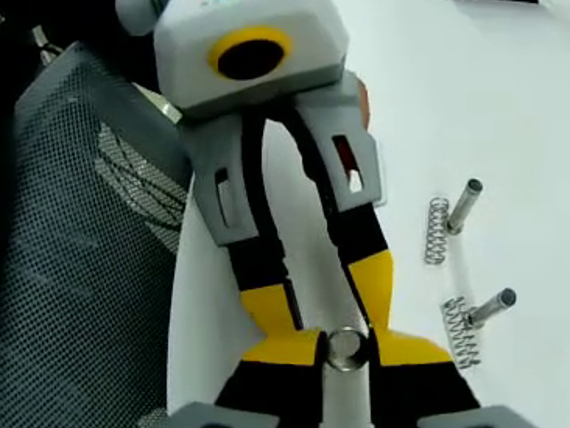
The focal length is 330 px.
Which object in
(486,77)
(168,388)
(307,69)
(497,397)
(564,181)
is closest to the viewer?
(307,69)

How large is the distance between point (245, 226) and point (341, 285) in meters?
0.11

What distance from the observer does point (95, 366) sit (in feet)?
0.65

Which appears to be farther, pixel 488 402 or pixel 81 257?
pixel 81 257

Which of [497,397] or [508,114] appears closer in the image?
[497,397]

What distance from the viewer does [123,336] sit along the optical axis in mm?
229

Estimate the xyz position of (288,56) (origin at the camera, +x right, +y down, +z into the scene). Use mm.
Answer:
(0, -56, 108)

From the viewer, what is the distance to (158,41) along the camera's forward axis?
8.9 cm

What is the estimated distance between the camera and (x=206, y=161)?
0.479ft

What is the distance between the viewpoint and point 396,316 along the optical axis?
0.21 metres

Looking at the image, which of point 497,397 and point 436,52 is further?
point 436,52

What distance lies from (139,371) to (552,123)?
47.3cm

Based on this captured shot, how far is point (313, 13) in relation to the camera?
8.7 centimetres

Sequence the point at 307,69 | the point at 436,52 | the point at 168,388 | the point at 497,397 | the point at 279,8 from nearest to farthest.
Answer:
the point at 279,8, the point at 307,69, the point at 497,397, the point at 168,388, the point at 436,52

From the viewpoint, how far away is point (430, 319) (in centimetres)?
20.3

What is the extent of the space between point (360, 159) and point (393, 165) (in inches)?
5.72

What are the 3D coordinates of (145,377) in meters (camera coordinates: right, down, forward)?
(-0.120, 0.136, 0.232)

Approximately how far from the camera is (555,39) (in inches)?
13.63

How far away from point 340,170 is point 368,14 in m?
0.40

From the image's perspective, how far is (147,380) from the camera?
23.2cm

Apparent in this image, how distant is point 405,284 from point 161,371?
21.5 cm

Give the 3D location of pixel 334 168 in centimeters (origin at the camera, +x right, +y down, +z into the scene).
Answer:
(2.1, -2.0, 14.1)

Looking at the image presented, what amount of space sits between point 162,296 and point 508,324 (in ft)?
0.92
